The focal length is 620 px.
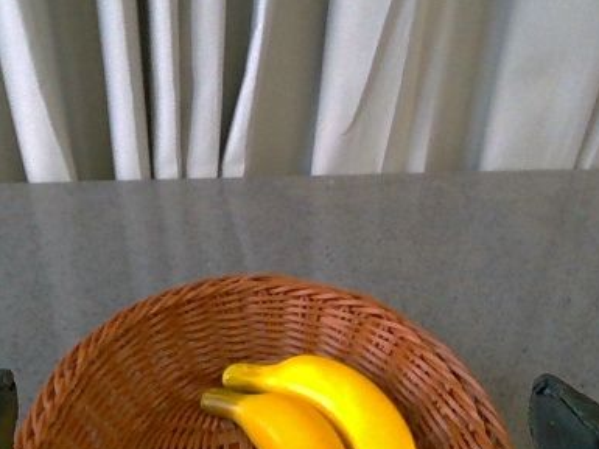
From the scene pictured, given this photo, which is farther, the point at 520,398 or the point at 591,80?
the point at 591,80

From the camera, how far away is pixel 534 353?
0.461 m

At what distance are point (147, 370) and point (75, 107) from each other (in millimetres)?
379

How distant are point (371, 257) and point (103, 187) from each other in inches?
11.77

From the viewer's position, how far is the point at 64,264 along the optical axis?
528mm

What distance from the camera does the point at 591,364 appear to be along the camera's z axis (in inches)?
17.90

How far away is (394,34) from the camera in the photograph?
0.597 meters

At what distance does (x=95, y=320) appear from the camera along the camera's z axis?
466mm

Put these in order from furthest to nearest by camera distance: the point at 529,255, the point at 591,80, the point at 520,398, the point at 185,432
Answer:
the point at 591,80 > the point at 529,255 > the point at 520,398 > the point at 185,432

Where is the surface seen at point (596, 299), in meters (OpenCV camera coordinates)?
(0.235, 0.060, 0.522)

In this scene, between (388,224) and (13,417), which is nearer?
(13,417)

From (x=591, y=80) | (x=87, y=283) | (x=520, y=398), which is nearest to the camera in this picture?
(x=520, y=398)

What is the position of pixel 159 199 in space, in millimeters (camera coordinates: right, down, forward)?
(-146, -26, 635)

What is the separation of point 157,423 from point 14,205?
0.355m

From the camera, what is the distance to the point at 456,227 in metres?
0.610

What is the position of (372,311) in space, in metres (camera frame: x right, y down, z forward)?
(0.044, 0.053, 0.384)

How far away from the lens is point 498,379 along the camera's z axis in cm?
43.5

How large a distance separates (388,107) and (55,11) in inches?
13.51

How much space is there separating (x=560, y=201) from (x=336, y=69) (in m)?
0.266

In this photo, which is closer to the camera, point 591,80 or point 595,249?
point 595,249

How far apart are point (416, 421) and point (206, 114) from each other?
398 mm

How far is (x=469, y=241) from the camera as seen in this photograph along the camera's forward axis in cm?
58.8

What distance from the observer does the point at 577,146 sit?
2.292 ft
